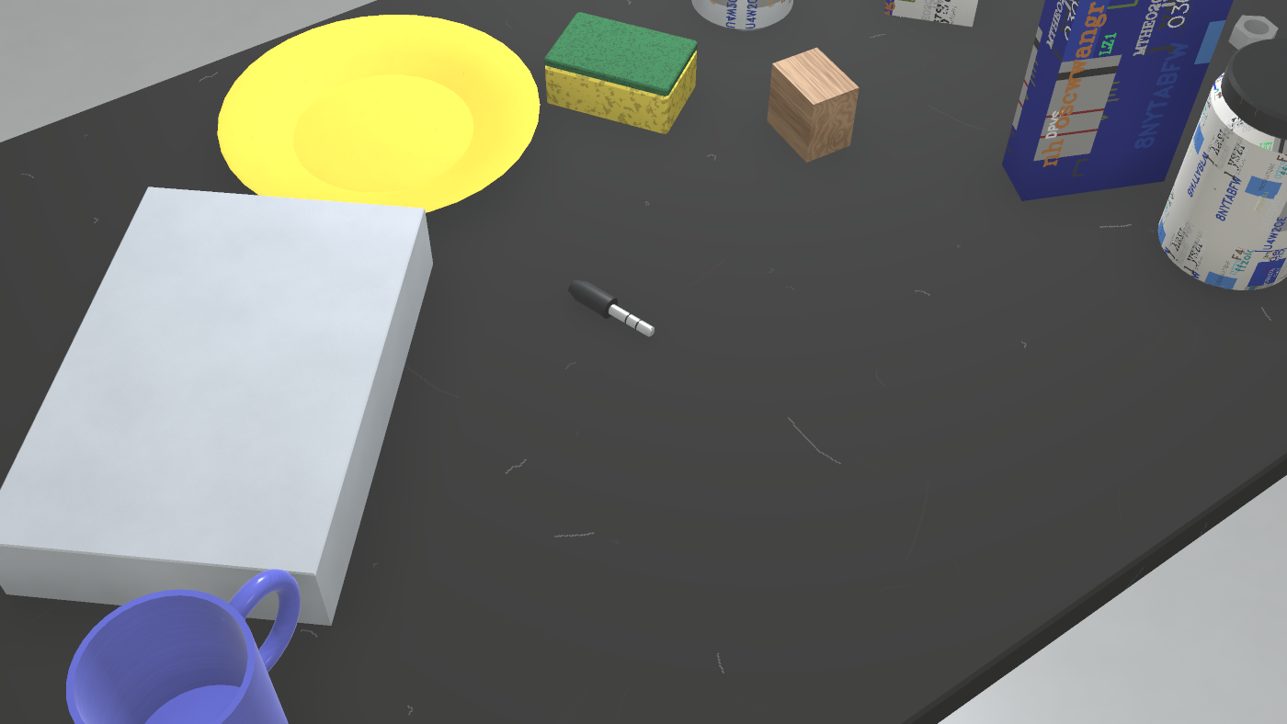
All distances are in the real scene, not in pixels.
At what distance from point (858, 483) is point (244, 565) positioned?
310mm

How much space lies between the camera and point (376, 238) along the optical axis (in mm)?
789

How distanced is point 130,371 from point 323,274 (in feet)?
0.37

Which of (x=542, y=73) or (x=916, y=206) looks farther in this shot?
(x=542, y=73)

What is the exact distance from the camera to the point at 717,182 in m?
0.89

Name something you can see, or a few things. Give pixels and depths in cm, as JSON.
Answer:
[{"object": "box", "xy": [220, 403], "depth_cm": 71.2}, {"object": "sponge", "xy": [620, 72], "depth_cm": 90.0}]

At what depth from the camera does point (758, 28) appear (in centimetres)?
98.9

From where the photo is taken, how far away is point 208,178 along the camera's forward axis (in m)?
0.89

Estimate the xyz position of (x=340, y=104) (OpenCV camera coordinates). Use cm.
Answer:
(-19.9, -17.0, 93.0)

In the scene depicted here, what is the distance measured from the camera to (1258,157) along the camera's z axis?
2.475 ft

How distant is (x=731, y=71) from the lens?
96.2 cm

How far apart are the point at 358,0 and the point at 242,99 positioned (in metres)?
1.48

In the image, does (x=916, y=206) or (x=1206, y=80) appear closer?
(x=916, y=206)

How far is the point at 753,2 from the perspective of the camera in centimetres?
96.6

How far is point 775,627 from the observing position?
0.68 m

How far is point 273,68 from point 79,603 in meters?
0.40

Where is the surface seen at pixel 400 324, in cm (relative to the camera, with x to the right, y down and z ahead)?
(-13.3, -2.0, 77.1)

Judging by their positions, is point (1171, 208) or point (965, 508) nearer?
point (965, 508)
